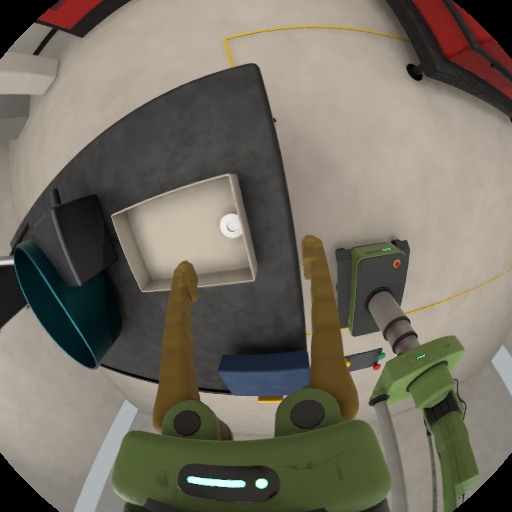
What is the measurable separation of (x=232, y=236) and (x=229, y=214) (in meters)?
0.04

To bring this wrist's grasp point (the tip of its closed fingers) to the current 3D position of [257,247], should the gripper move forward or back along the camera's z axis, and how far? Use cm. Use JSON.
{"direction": "forward", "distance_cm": 18.4}

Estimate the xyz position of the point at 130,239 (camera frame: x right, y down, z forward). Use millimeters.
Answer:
(-271, -36, 359)

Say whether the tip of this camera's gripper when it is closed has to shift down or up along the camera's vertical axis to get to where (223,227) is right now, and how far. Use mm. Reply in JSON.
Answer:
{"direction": "up", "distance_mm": 54}

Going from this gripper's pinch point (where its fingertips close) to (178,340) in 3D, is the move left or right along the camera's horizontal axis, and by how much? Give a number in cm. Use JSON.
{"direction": "left", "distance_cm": 2.9}

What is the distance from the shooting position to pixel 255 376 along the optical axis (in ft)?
1.29

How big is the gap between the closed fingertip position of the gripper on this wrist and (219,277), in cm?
20.3

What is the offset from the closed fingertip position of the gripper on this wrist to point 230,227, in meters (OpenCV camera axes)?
(-0.038, -0.054, 0.165)

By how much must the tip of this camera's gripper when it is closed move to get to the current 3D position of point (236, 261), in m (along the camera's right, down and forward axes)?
(-0.030, 0.007, 0.199)

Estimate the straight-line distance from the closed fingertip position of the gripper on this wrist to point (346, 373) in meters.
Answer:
0.13

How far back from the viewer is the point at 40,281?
0.41 meters

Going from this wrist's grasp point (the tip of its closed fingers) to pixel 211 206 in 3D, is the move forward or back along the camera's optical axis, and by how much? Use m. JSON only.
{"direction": "forward", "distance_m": 0.159}

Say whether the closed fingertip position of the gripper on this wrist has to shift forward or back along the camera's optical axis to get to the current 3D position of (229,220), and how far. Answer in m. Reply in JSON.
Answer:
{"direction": "forward", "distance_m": 0.154}

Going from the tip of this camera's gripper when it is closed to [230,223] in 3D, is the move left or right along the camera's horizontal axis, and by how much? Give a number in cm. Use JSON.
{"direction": "left", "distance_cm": 3.7}

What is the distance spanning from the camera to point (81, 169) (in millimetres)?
317

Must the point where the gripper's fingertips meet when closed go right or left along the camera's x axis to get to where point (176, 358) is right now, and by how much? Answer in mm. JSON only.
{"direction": "left", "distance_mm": 26}

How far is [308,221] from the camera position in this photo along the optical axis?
108.9 cm

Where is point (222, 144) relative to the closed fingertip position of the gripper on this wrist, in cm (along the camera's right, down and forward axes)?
(-4.9, -19.1, 11.4)

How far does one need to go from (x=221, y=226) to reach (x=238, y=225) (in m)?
0.03

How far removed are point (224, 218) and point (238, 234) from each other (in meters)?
0.04
